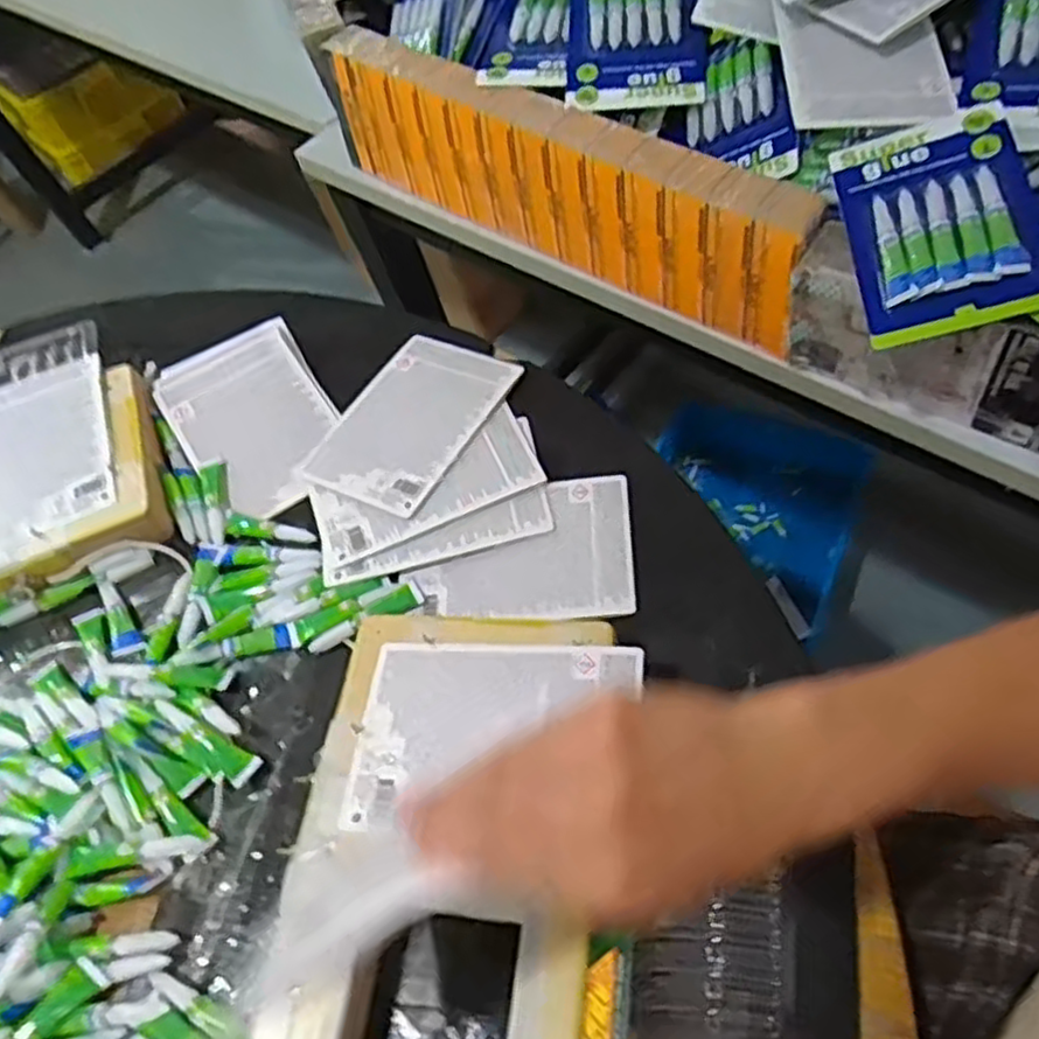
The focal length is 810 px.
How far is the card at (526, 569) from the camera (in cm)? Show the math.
Endpoints: (402, 576), (634, 557)
Actual span ≈ 17.0 cm
Apparent span = sqrt((634 - 402)^2 + (576 - 557)^2) = 233 px
Depth = focal length * actual span / apparent span = 810 * 17.0 / 233 = 59.1 cm
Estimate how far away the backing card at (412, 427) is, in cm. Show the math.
Endpoints: (473, 350), (355, 500)
Actual span ≈ 15.6 cm
Apparent span = sqrt((473 - 355)^2 + (500 - 350)^2) = 191 px
Depth = focal length * actual span / apparent span = 810 * 15.6 / 191 = 66.2 cm
